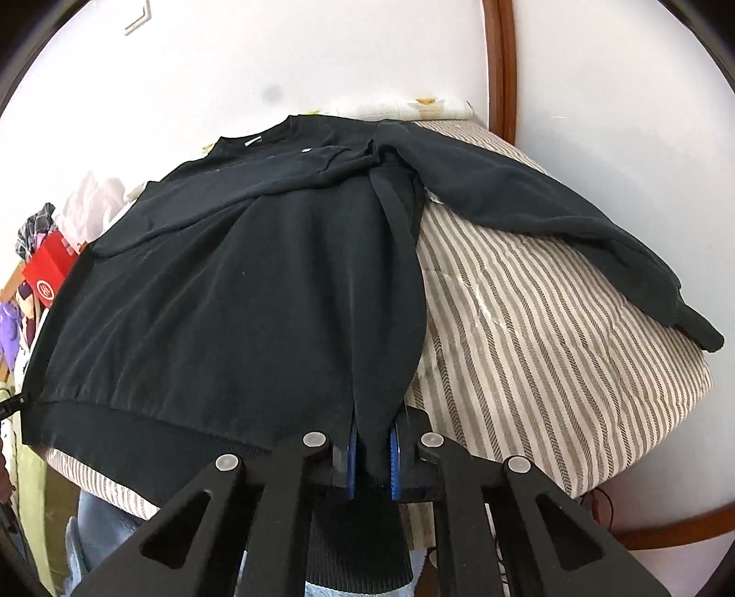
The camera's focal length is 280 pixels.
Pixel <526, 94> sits 15.9 in from the camera.
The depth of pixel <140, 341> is 6.8 in.
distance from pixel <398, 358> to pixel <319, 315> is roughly 2.4 in
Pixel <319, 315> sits 6.7 in from the camera.
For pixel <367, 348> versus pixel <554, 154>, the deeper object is pixel <554, 154>.
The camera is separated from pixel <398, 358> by 5.3 in.
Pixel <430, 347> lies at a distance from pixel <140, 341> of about 8.8 in.
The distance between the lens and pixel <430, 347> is 6.3 in.
